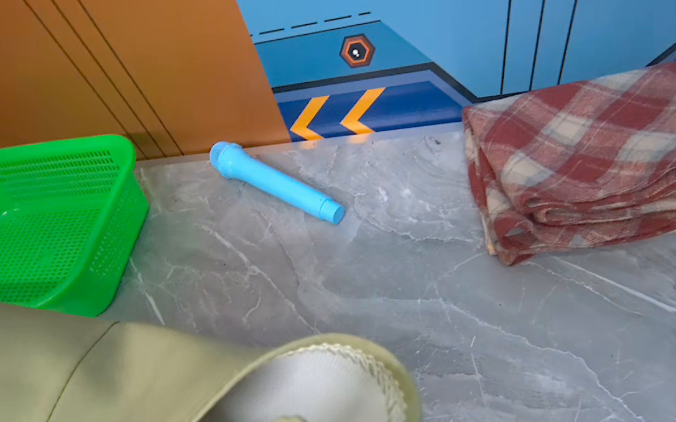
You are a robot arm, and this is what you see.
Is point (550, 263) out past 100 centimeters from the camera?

No

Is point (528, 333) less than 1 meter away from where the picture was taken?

Yes

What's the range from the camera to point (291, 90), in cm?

63.2 centimeters

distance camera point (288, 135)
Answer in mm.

696 millimeters

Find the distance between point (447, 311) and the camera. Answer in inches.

17.6 inches

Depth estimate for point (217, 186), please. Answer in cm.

65.1 centimeters

